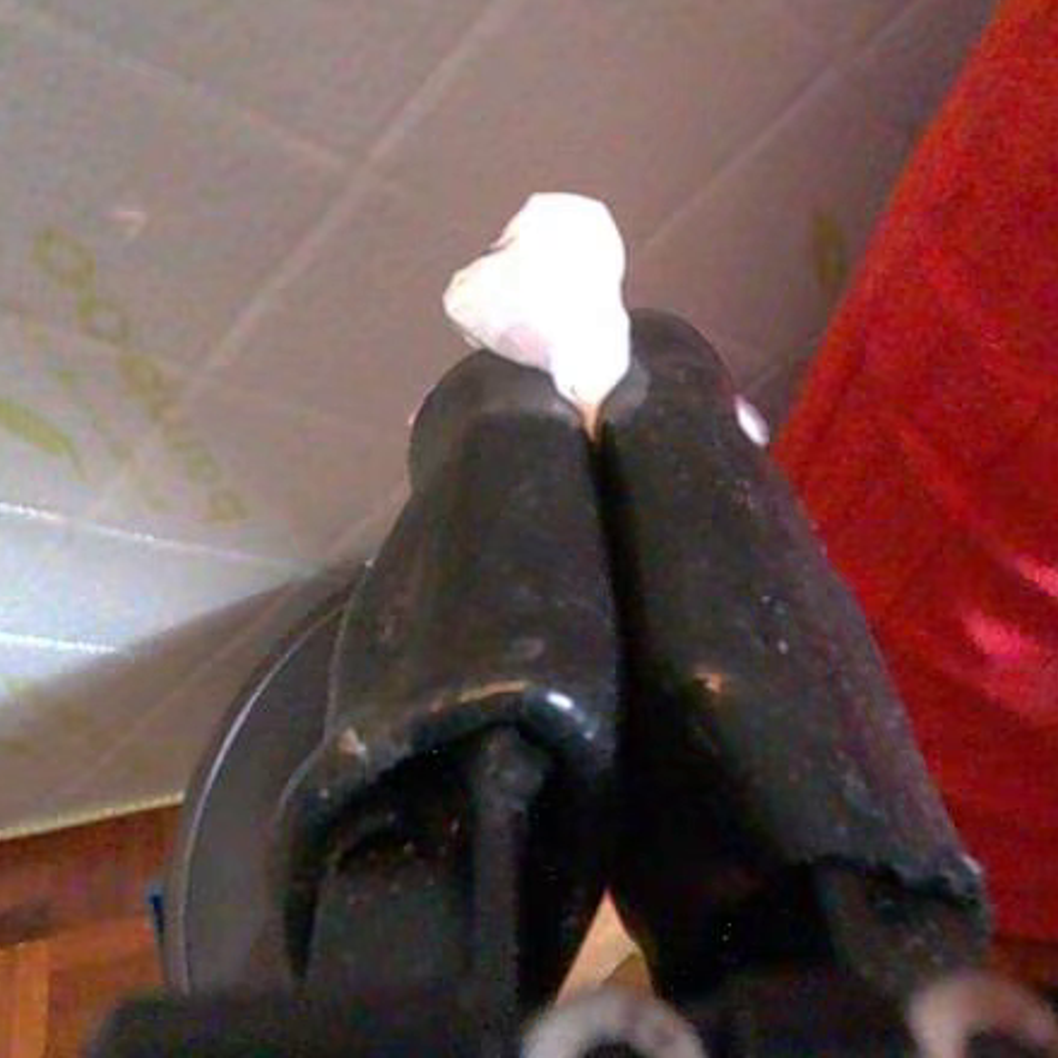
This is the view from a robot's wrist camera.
Input: the small white scrap how wide
Tell me briefly.
Output: Approximately 14 mm.
Input: What's the depth of the small white scrap in this frame? Tell me briefly.
Output: Depth: 75 mm.
